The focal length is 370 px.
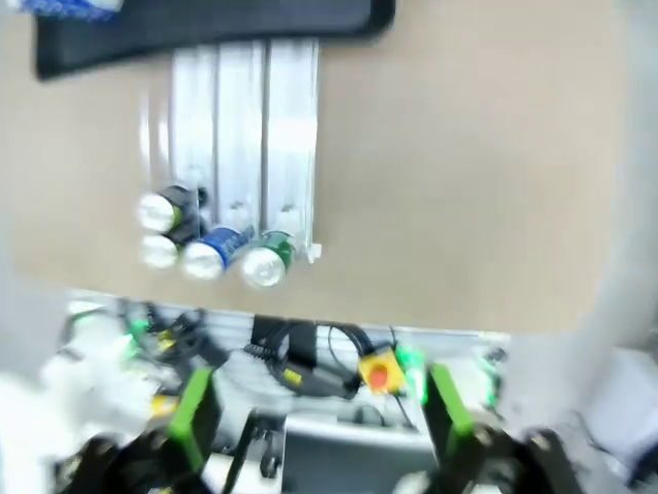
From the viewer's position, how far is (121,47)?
46.6cm

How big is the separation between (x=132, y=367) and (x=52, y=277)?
299 mm

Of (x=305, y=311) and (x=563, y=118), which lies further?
(x=305, y=311)

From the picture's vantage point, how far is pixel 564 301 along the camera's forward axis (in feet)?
1.786

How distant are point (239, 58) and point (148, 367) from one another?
729 millimetres

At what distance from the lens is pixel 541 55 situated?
1.411 feet

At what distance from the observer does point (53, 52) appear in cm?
47.2

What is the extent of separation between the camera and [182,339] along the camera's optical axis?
2.610 ft

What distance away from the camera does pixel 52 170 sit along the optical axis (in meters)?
0.566

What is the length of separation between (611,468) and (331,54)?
209.4cm

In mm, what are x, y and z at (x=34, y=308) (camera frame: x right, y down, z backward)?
(-1806, 360, -1789)

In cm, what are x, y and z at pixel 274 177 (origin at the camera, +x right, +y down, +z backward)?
(-7.7, -9.8, -52.4)

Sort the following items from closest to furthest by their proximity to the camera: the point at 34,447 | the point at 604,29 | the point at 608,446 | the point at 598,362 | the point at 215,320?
the point at 604,29
the point at 34,447
the point at 215,320
the point at 608,446
the point at 598,362

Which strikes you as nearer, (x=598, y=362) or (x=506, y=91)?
(x=506, y=91)

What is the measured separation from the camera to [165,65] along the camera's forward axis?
0.489m

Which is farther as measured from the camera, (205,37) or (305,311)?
(305,311)

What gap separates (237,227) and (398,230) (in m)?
0.229

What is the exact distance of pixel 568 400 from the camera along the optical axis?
5.449 feet

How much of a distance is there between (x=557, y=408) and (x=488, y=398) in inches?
58.29

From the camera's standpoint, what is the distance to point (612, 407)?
1397 millimetres

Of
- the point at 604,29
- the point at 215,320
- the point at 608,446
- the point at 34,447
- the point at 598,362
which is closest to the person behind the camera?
the point at 604,29

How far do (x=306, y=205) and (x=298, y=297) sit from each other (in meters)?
0.151

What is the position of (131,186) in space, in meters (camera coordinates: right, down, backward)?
(-0.325, -0.101, -0.560)
